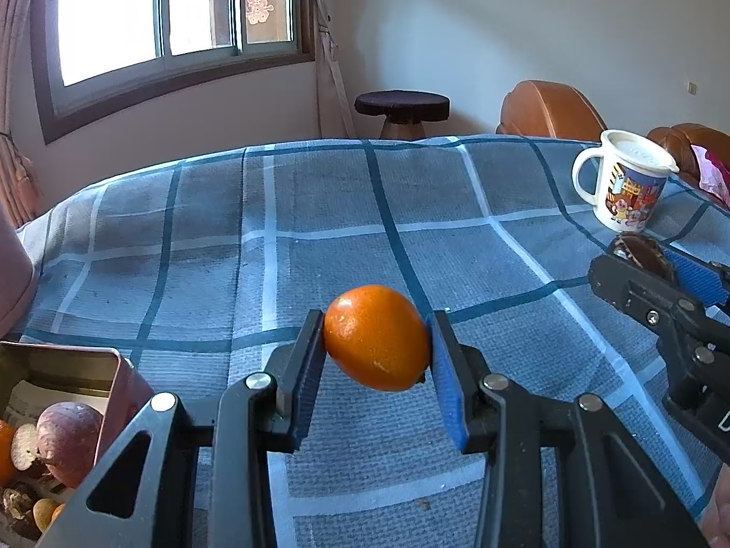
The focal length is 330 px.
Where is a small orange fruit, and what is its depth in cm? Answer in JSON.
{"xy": [374, 332], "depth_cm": 10.1}
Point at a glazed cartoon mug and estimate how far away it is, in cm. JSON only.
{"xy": [636, 167], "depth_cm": 24.5}
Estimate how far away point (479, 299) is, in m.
0.223
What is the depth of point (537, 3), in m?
1.663
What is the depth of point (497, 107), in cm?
219.9
